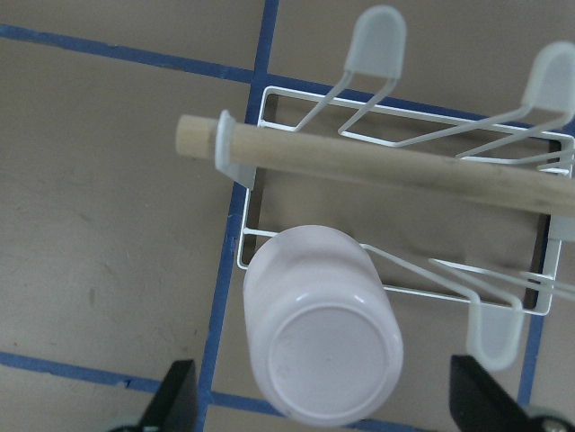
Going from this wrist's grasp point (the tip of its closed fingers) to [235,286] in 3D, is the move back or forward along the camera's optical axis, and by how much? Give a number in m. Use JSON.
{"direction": "forward", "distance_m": 0.148}

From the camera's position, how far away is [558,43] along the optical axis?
0.31 meters

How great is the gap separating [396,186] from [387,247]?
17.8 cm

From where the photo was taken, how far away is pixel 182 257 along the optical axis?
308 mm

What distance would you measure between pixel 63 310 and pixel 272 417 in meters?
0.17

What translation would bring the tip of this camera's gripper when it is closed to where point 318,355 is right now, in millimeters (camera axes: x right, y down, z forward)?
(-1, -7, -9)

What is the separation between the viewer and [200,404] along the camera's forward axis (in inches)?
12.18

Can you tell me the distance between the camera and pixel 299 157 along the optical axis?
0.13 meters

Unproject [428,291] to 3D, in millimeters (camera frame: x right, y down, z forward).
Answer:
(103, 55, 309)

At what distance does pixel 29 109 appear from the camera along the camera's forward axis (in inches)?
12.03

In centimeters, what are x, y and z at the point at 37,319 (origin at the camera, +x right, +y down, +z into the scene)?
(-18.6, 7.7, 30.7)

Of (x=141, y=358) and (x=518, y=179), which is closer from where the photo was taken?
(x=518, y=179)

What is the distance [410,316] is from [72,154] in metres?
0.28

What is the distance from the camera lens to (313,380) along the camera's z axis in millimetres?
153

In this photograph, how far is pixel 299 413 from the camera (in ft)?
0.50

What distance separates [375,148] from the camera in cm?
13.6

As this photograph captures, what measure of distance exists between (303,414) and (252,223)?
6.73 inches

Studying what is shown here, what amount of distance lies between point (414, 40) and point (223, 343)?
0.864ft

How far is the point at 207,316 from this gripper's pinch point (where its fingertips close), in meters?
0.17

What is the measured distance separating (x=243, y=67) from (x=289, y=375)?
9.07 inches

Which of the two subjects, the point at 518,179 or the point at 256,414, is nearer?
the point at 518,179

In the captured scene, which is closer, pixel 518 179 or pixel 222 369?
pixel 518 179

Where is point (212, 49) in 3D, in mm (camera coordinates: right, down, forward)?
(-56, -122, 306)

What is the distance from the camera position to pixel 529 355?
310mm

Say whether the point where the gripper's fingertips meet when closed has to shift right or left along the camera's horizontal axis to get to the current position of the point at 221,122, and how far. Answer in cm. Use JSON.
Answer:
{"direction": "left", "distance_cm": 3.3}
